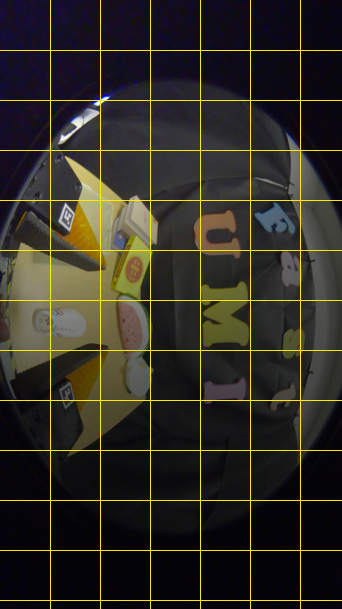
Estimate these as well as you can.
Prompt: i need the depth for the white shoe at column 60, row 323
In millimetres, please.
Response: 322 mm

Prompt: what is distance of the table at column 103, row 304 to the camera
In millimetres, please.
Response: 574 mm

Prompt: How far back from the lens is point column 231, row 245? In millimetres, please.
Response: 790 mm

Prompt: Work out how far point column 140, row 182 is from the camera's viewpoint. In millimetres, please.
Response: 777 mm

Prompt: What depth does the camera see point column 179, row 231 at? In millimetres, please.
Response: 895 mm

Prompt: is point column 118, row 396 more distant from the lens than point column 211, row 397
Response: Nope

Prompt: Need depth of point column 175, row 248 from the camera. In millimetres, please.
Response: 900 mm

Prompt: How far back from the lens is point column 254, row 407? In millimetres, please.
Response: 664 mm

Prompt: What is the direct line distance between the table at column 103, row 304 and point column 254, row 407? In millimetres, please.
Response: 1153 mm

